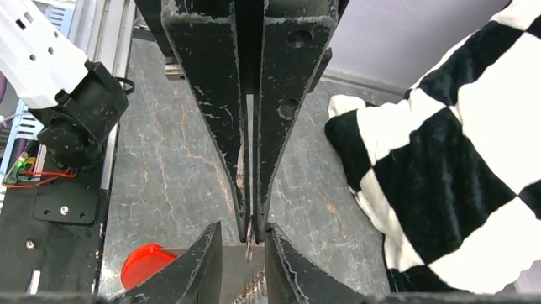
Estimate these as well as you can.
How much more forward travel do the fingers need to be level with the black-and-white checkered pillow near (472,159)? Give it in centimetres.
24.1

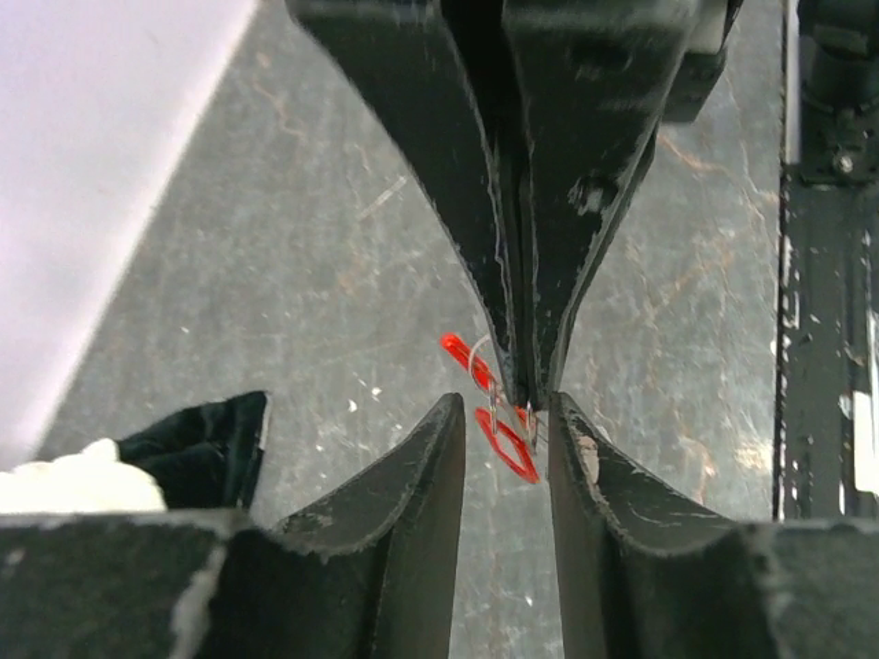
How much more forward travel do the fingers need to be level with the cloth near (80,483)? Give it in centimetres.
11.2

